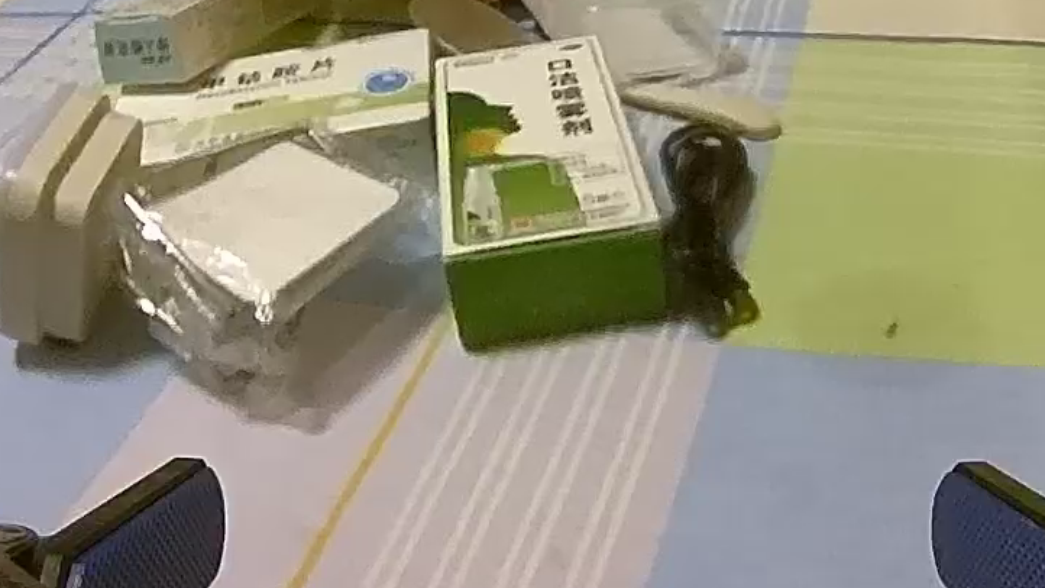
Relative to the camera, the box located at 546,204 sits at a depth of 28.5 cm.
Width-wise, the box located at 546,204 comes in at 5.5 cm.
